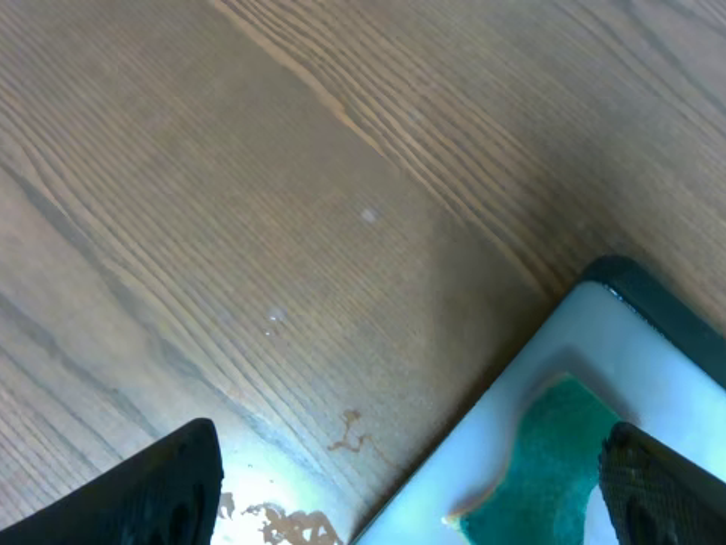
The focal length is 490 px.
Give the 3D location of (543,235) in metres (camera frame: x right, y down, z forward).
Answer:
(0.129, -0.026, 0.338)

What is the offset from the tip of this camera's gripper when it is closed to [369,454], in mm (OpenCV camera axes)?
(-4, 80, 212)

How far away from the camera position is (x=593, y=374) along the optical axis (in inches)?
12.19

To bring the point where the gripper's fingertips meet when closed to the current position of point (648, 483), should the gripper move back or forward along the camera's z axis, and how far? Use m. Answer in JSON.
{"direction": "back", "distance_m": 0.021}

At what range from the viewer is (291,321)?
12.90 inches

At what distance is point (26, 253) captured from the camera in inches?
13.52

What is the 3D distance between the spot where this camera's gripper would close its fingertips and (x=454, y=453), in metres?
0.226

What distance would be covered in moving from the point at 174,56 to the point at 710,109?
41.4 centimetres

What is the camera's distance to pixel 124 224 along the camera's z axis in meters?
0.346

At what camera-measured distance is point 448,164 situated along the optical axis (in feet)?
1.156

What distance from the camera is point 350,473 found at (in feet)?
0.998

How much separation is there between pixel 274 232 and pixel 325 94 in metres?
0.112

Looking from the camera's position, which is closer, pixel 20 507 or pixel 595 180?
pixel 20 507

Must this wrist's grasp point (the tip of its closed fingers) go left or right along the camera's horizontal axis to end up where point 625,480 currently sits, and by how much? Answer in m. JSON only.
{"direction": "right", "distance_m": 0.038}

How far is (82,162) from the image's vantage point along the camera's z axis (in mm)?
358

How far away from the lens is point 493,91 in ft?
1.203

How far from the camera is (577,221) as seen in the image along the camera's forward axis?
1.115 feet

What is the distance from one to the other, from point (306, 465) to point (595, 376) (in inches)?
7.63

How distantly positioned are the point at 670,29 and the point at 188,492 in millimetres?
471

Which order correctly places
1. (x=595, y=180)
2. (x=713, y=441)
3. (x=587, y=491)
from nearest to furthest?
1. (x=587, y=491)
2. (x=713, y=441)
3. (x=595, y=180)

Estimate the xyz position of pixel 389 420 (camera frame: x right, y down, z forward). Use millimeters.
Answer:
(17, 93, 311)

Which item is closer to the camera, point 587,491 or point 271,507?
point 587,491

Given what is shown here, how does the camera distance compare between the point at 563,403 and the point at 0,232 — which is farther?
the point at 0,232

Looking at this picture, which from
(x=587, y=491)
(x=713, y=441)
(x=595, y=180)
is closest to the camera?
(x=587, y=491)

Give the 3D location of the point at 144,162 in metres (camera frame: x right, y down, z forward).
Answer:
(-0.151, -0.076, 0.357)

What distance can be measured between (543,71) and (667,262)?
17.3cm

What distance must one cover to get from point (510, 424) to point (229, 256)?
215 millimetres
